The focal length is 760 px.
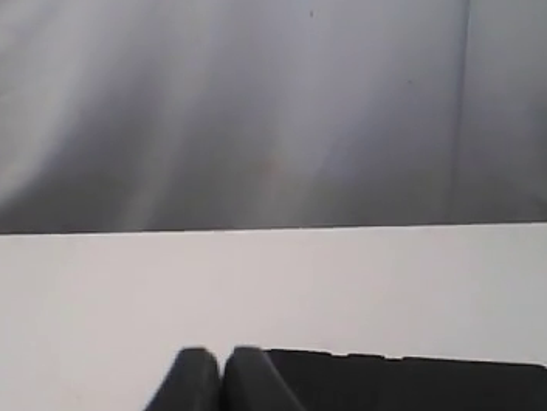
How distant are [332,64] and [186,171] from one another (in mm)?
239

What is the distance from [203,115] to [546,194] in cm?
39.1

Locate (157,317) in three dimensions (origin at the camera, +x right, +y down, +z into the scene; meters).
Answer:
(-0.108, 0.104, 0.700)

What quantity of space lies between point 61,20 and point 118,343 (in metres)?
0.41

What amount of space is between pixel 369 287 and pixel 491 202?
0.833ft

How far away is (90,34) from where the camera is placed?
886 mm

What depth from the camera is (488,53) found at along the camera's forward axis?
0.79m

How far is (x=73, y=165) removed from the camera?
991 millimetres

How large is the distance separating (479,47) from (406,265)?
24.4 cm

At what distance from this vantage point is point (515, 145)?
829 mm

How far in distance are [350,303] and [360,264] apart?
5.2cm

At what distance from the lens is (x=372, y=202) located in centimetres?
91.5

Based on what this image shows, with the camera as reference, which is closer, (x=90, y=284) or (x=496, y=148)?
(x=90, y=284)

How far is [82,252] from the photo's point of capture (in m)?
0.80

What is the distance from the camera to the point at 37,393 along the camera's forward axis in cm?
64.1

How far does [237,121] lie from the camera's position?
90.9 centimetres

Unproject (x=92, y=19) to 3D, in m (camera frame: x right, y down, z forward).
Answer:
(-0.209, -0.214, 0.875)

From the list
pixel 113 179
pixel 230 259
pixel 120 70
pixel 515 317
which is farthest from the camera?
pixel 113 179

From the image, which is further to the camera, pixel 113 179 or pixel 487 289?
pixel 113 179

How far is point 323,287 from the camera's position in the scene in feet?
2.28

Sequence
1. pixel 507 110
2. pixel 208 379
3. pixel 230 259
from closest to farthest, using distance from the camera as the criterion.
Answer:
pixel 208 379 → pixel 230 259 → pixel 507 110

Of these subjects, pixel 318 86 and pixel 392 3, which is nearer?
pixel 392 3

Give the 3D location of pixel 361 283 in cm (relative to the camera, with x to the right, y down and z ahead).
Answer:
(7.9, 7.0, 69.2)
